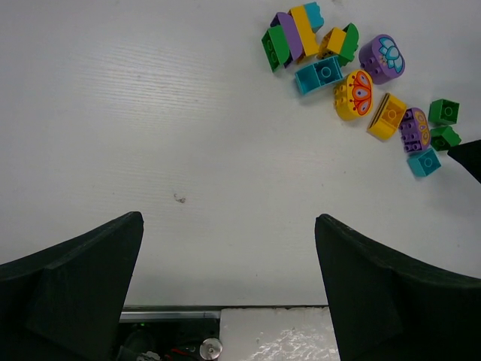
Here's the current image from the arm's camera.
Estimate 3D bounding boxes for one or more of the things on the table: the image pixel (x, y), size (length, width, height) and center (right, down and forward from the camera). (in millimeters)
- green toy block: [275, 44]; [48, 20, 32]; [47, -170, 385] mm
- blue toy block: [313, 77]; [50, 32, 43]; [100, -136, 391] mm
- green toy block: [346, 55]; [50, 22, 32]; [142, -182, 405] mm
- yellow toy block: [353, 96]; [64, 44, 31]; [151, -115, 407] mm
- purple toy block: [381, 58]; [60, 46, 31]; [195, -167, 416] mm
- purple toy block: [415, 134]; [61, 28, 31]; [248, -73, 427] mm
- yellow toy block: [386, 120]; [58, 41, 22]; [208, -88, 423] mm
- green toy block: [441, 111]; [35, 33, 24]; [304, -100, 442] mm

